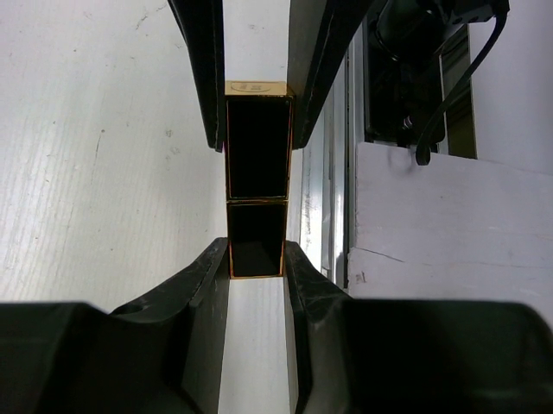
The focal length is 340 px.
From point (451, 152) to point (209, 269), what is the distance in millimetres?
281

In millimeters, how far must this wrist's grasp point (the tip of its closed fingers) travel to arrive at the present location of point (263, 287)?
104

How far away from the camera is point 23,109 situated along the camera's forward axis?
0.248 m

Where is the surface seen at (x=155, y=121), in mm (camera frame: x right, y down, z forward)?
(-89, -69, 261)

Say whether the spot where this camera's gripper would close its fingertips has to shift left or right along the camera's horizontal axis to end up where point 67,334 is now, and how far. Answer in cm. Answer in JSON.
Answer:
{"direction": "left", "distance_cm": 1.7}

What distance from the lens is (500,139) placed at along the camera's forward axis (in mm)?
316

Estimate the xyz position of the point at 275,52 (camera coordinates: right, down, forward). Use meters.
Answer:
(0.005, -0.137, 0.293)

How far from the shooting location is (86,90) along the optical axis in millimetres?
259

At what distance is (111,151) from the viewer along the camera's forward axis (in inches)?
9.87

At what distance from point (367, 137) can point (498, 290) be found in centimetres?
16.6

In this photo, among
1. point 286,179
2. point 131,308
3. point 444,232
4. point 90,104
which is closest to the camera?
point 131,308

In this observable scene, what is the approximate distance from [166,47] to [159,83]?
34mm

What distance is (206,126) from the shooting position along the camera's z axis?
104 mm

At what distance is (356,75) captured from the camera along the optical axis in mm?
297

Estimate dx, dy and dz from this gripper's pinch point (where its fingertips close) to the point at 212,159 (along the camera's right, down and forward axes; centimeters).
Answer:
(-3.9, -5.6, 11.2)

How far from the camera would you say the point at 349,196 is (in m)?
0.276

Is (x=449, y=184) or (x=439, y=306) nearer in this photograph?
(x=439, y=306)

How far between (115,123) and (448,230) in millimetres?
278

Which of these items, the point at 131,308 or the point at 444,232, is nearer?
the point at 131,308

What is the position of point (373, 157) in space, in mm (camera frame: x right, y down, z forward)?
(86, -44, 282)

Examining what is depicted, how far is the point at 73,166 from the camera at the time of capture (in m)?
0.244

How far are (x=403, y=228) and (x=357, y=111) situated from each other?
0.106m

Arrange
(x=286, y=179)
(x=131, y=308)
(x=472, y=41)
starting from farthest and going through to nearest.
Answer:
(x=472, y=41), (x=286, y=179), (x=131, y=308)

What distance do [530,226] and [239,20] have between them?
31.3 centimetres

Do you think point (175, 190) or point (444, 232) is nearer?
point (175, 190)

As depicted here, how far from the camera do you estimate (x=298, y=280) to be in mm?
97

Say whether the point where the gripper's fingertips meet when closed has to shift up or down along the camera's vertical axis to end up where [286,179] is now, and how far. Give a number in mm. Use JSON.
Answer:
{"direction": "up", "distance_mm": 28}
